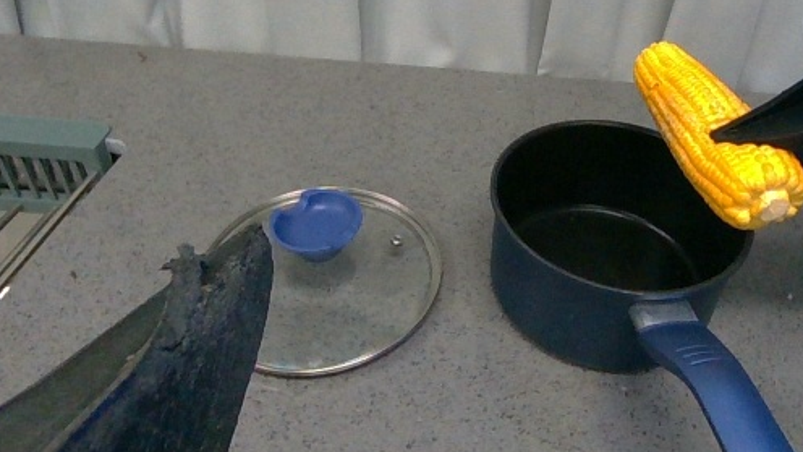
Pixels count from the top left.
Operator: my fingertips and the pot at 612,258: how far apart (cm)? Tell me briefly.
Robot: Around 40.1 cm, I'd say.
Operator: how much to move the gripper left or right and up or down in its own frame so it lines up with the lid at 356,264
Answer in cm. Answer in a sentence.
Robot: Aligning the claw with the lid at 356,264 in the end effector's frame takes 9.5 cm to the left and 24.9 cm down.
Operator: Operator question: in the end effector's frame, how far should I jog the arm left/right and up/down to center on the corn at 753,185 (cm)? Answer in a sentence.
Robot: It's 12.5 cm to the right and 10.9 cm down in the gripper's frame.
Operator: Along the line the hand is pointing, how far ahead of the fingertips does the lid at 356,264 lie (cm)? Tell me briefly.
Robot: About 28.0 cm along the axis.
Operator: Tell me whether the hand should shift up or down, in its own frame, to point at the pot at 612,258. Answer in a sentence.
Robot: For pointing at the pot at 612,258, the required vertical shift in the end effector's frame is down.
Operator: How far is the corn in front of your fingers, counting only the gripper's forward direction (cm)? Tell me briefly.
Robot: Something like 17.8 cm.
